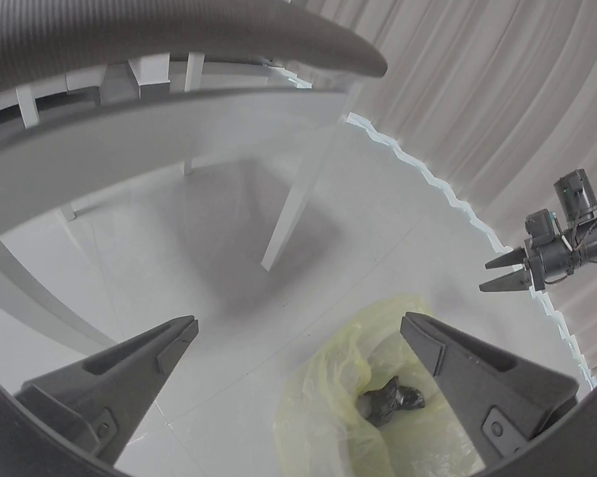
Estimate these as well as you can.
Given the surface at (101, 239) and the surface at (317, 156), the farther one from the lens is the surface at (101, 239).
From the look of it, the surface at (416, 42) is 88.2 centimetres from the camera.
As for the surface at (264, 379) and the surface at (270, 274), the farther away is the surface at (270, 274).
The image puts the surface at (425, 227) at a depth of 83.6 centimetres.
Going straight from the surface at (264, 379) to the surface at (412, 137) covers 136.7 centimetres.
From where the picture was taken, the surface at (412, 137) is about 115.2 centimetres away.
